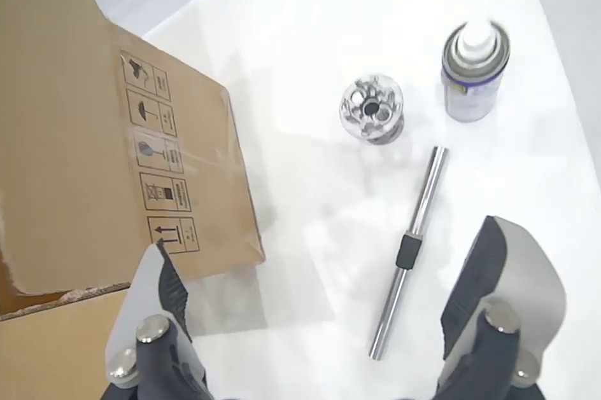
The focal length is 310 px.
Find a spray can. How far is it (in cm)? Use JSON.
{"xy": [476, 50], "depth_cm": 19.5}
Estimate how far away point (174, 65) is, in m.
0.320
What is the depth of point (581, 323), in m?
0.260
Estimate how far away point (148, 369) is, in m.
0.070
